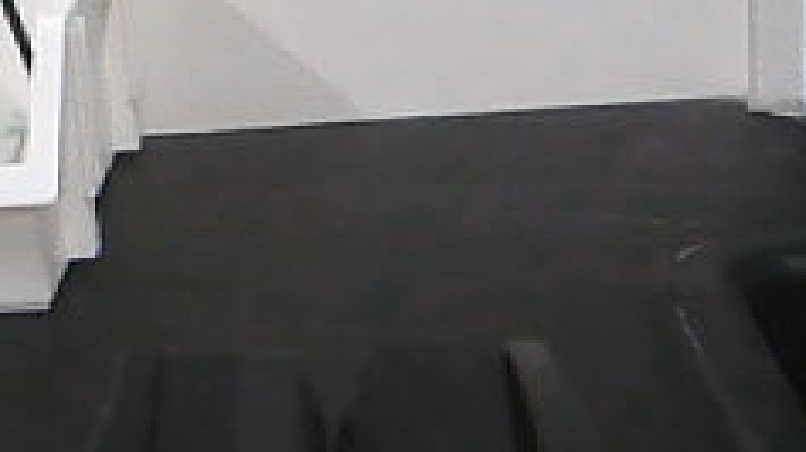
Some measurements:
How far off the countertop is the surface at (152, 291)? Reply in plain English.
Its height is 0 millimeters.
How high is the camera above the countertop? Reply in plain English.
It's 277 millimeters up.
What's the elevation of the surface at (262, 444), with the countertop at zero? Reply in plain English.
It's 228 millimeters up.
